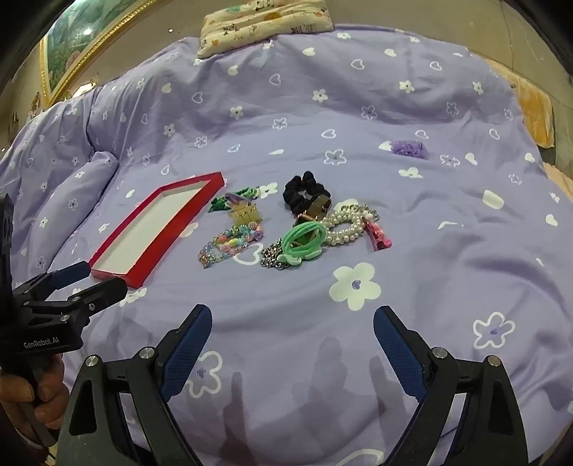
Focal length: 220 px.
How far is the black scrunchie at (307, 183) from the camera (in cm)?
31.8
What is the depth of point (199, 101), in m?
0.53
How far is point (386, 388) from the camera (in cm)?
11.4
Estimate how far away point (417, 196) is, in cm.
26.6
